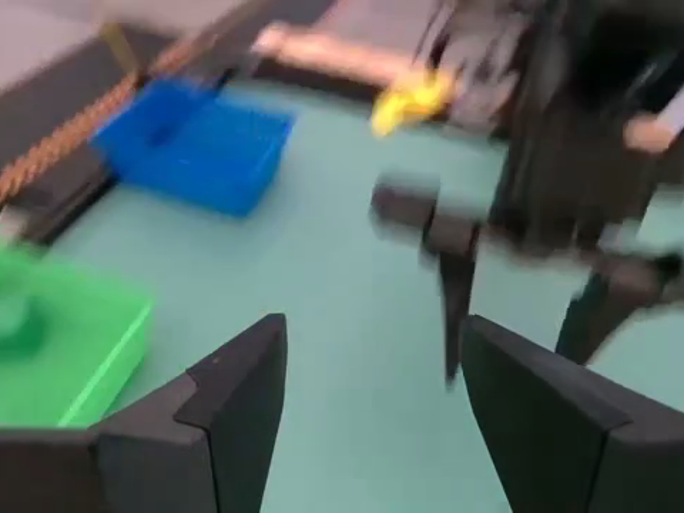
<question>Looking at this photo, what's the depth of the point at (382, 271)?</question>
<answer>40.0 cm</answer>
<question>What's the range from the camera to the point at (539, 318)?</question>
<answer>38.2 cm</answer>
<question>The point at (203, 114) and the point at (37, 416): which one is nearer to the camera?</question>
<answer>the point at (37, 416)</answer>
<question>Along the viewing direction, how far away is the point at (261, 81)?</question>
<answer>58.0 cm</answer>
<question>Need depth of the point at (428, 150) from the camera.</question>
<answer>52.2 cm</answer>
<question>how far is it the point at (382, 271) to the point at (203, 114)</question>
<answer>25.1 cm</answer>
